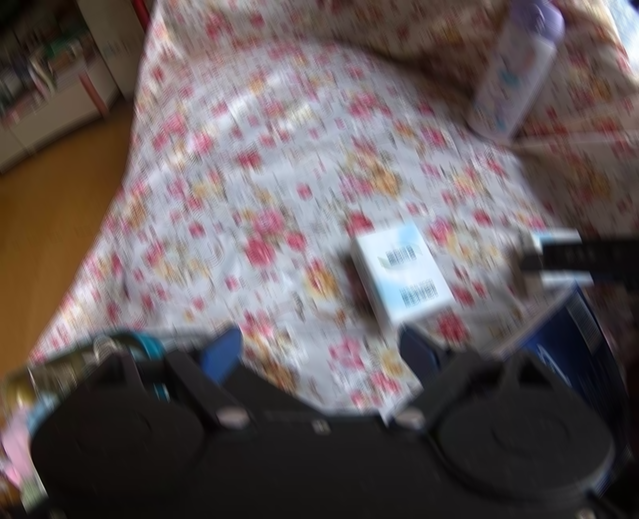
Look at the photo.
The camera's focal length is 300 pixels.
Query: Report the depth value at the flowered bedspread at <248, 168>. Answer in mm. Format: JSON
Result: {"answer_mm": 272}
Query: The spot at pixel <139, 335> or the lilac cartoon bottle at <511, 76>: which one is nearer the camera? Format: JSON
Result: {"answer": "spot at pixel <139, 335>"}
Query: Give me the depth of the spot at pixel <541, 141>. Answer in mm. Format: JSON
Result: {"answer_mm": 231}
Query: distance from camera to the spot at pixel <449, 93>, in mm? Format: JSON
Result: {"answer_mm": 333}
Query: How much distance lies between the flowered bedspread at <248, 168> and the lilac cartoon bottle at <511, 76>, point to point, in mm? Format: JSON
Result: {"answer_mm": 287}
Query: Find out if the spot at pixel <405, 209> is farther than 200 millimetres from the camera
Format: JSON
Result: {"answer": true}
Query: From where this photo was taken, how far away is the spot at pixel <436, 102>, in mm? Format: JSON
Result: {"answer_mm": 317}
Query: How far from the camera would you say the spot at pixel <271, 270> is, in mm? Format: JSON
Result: {"answer_mm": 230}
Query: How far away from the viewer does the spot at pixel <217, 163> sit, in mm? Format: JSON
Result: {"answer_mm": 280}
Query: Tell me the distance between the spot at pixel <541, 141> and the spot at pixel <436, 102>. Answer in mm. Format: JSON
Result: {"answer_mm": 143}
